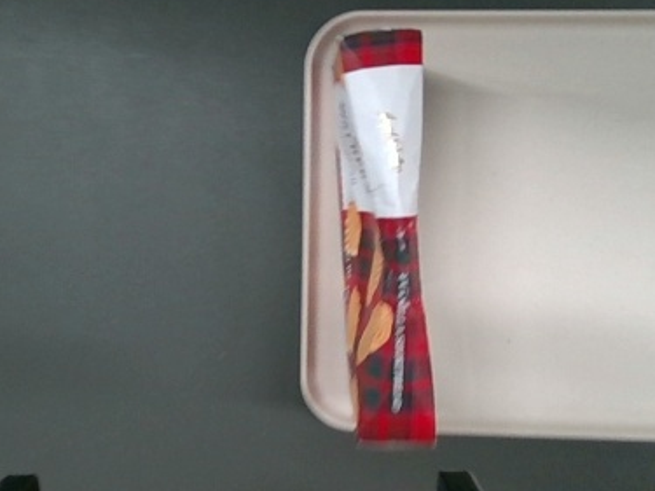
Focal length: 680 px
How far back from the lens is point (241, 95), in centimeters?
=> approx. 43.4 centimeters
Find the depth of point (633, 53). (in centimeters)
=> approx. 42.5 centimeters
Quick one: depth of point (439, 444), in centimeters?
=> approx. 45.3 centimeters
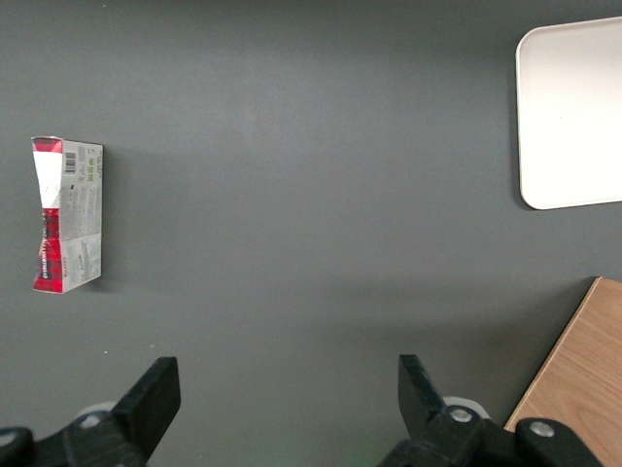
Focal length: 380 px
How far back from the lens is point (17, 354), in centimeters?
=> approx. 64.4 centimeters
Find the depth of point (421, 231). (in centimeters)
=> approx. 59.9 centimeters
Quick one: depth of point (371, 195), in centimeters?
=> approx. 59.2 centimeters
